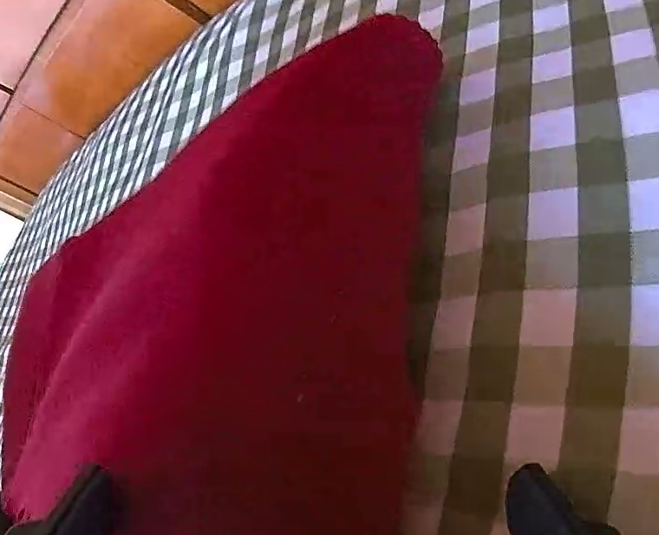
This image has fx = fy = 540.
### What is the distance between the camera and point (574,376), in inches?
About 5.3 in.

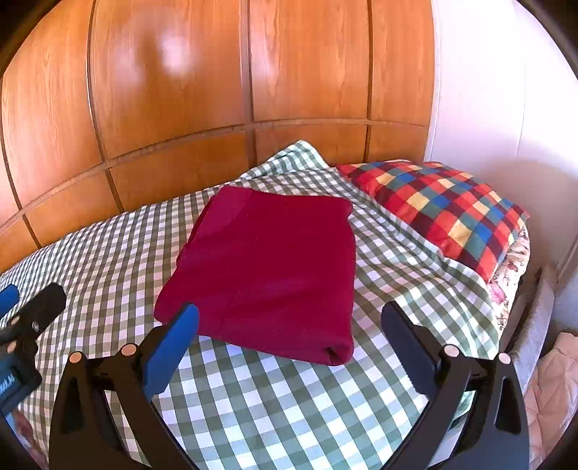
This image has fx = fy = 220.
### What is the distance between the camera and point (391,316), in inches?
About 3.6 in.

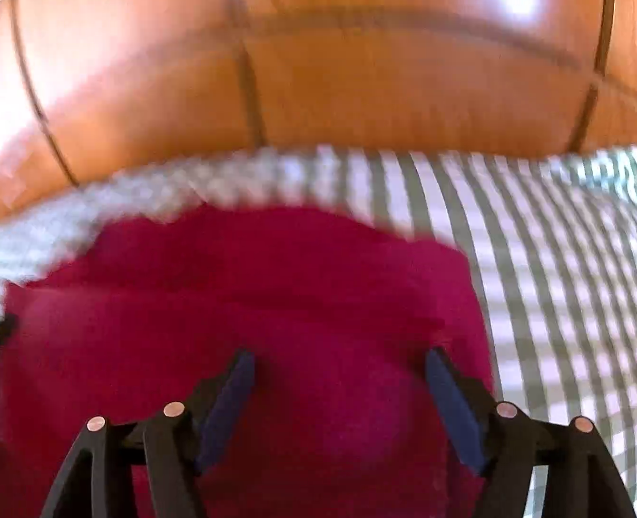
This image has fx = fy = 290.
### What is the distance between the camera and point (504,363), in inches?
About 4.8 in.

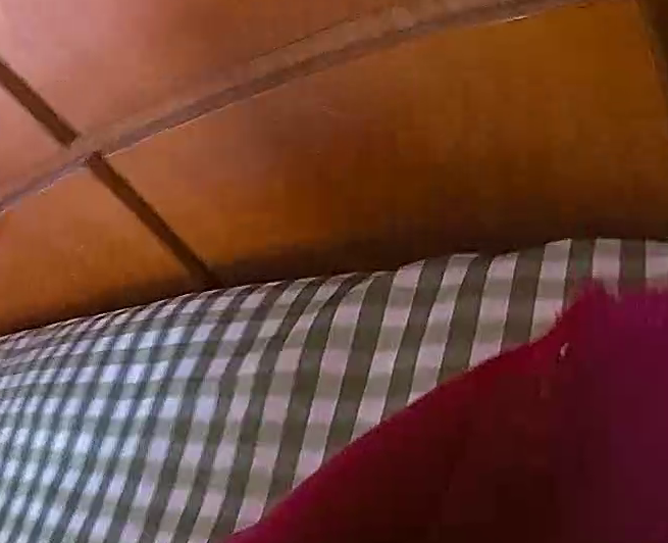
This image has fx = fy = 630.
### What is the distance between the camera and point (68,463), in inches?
About 17.0 in.

